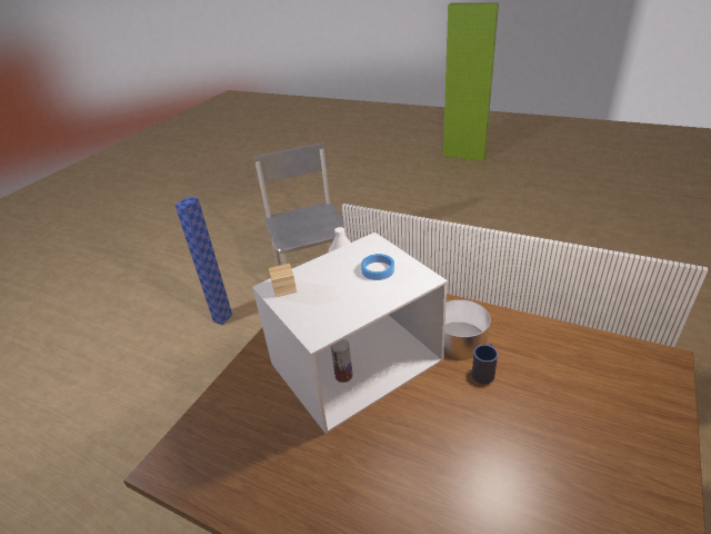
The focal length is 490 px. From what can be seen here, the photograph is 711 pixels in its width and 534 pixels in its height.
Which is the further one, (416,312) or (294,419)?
(416,312)

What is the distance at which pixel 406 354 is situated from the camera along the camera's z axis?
1.501 meters

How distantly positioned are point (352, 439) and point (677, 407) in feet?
2.819

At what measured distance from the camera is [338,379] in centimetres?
142.3

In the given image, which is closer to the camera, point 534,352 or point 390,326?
point 534,352

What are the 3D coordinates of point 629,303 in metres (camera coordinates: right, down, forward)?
(0.952, 0.126, 1.697)

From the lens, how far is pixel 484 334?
144.7 cm

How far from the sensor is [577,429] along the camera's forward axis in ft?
4.119

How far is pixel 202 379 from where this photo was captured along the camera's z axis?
8.418 feet

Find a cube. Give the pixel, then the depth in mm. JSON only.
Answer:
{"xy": [282, 279], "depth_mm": 1275}

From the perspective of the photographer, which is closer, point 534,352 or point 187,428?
point 187,428

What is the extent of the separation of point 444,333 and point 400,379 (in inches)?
7.48

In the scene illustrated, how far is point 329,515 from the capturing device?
1124 millimetres

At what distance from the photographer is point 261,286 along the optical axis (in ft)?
4.410

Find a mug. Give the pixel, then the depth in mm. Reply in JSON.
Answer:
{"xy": [484, 368], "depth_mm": 1361}

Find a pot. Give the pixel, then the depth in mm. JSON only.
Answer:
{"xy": [464, 324], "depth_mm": 1595}

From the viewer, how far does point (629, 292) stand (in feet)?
5.493

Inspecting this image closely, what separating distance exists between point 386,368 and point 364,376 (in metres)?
0.069

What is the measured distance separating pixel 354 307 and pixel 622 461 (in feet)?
2.444

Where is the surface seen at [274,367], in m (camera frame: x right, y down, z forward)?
(-0.249, 0.310, 1.506)
